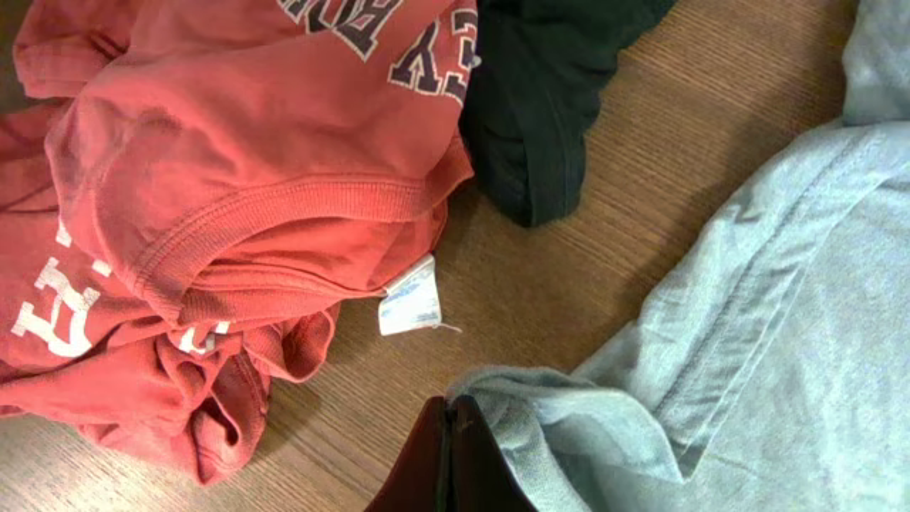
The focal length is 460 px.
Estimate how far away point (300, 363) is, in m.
0.230
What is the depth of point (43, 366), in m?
0.198
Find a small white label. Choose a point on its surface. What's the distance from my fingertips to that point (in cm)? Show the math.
Where the fingertips would meet: pixel (451, 420), depth ≈ 9.5 cm
Small white label: pixel (410, 297), depth ≈ 23.4 cm
Ahead = object depth - fingertip depth = 23.4 - 9.5 = 13.9 cm
Right of the fingertips ≈ -2.2 cm
Down from the fingertips ≈ -1.3 cm
Total distance = √(ahead² + right² + down²) = √(13.9² + (-2.2)² + (-1.3)²) = 14.1 cm
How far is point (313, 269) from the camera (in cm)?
20.1
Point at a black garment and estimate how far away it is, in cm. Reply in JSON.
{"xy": [548, 98], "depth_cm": 21.6}
